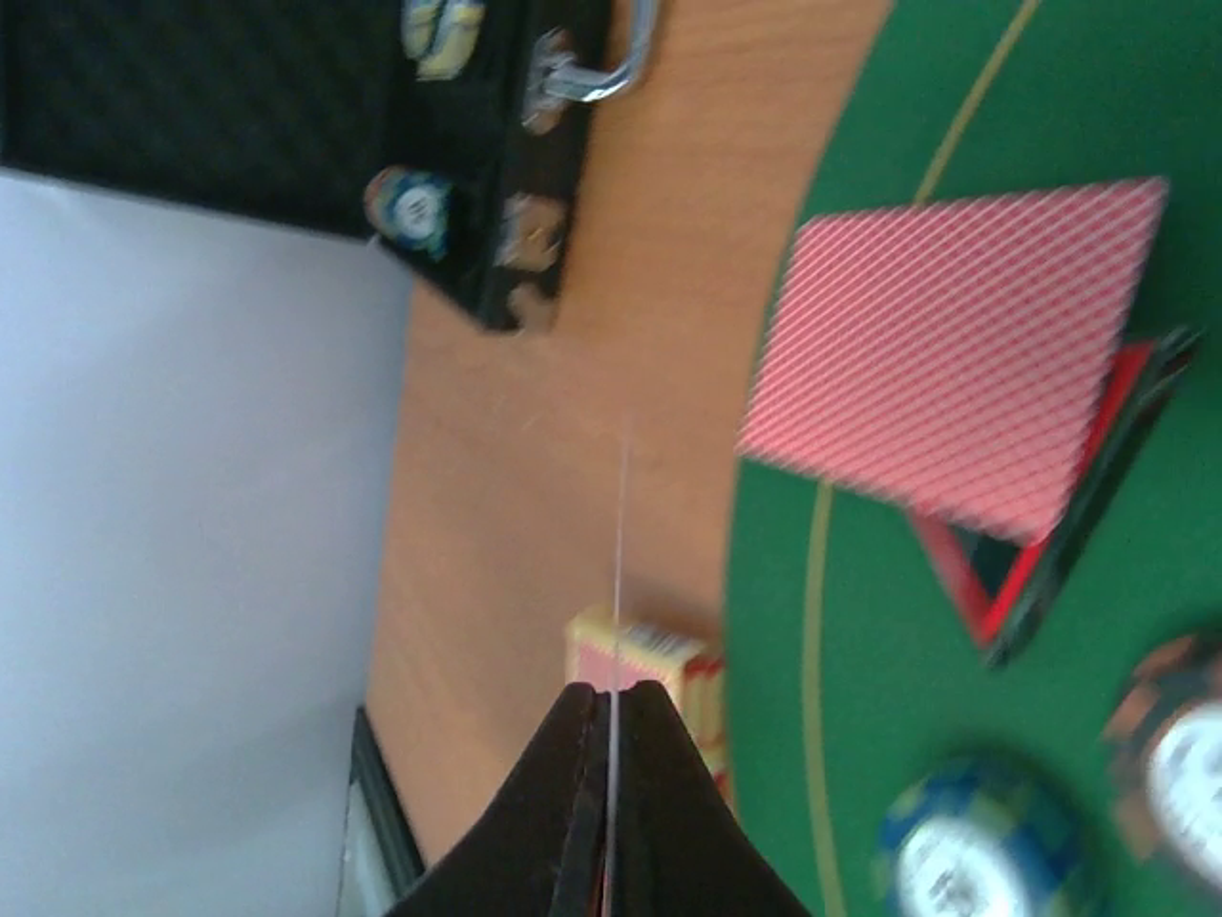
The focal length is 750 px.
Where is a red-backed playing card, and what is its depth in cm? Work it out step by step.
Location: (944, 335)
Endpoints: (889, 499), (987, 199)
Span in pixels = sqrt((987 - 889)**2 + (499 - 199)**2) = 316 px
Real span ~ 6.4 cm
Distance = focal length * real span / span in pixels = 750 * 6.4 / 316 = 15.2 cm
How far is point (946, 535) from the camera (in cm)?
15.3
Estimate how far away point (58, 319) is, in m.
0.469
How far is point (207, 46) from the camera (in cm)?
42.2
